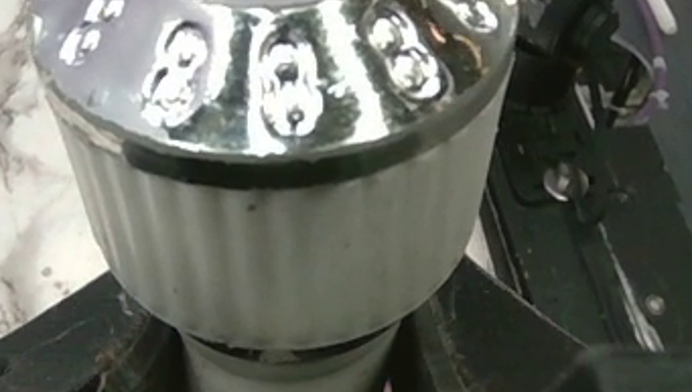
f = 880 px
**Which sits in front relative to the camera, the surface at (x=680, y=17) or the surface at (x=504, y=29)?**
The surface at (x=504, y=29)

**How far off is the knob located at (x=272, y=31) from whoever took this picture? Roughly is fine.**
6 cm

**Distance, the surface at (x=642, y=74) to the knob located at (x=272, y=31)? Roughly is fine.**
63 cm

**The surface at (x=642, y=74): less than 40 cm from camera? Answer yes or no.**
No

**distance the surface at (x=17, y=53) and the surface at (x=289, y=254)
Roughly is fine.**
62 cm

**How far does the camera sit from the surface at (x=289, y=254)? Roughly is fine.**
6 cm

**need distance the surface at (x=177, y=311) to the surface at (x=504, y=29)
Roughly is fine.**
3 cm

